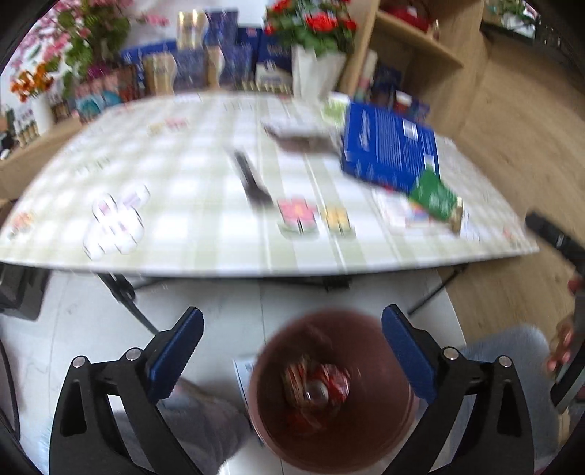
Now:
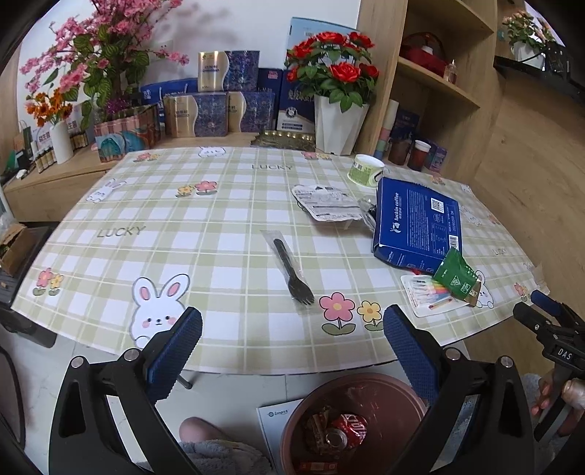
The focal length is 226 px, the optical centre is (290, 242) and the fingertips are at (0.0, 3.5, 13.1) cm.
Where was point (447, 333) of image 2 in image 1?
[427, 252]
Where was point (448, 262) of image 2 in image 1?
[423, 181]
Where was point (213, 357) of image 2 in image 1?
[159, 256]
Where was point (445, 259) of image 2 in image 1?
[420, 178]
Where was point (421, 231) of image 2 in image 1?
[393, 151]
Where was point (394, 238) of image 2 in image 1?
[362, 151]
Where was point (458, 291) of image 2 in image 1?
[437, 212]
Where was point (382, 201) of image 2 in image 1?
[349, 119]
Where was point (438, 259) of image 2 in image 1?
[412, 177]
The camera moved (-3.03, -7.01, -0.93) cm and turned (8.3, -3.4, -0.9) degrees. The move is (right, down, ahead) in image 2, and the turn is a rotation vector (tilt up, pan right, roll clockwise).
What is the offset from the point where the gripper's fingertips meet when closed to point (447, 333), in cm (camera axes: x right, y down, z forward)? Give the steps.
In image 1: (427, 252)
Lens distortion: too large to triangulate
Estimated depth: about 22.1 cm
Right of the camera: about 20.1 cm
Down from the camera: about 11.7 cm
From the fingertips = (right, down, depth) - fingertips = (20.1, 11.7, 22.1) - (0.0, 3.5, 13.1) = (20.1, 8.2, 9.0) cm
Between the fingers? no
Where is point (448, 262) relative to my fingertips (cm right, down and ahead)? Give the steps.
In image 1: (423, 181)
Lens distortion: too large to triangulate
Estimated depth: about 26.3 cm
Right of the camera: about 22.3 cm
Down from the camera: about 2.8 cm
From the fingertips = (right, down, depth) - fingertips = (22.3, 2.8, 26.3) - (0.0, 3.5, 13.1) = (22.3, -0.7, 13.2) cm
Between the fingers? no
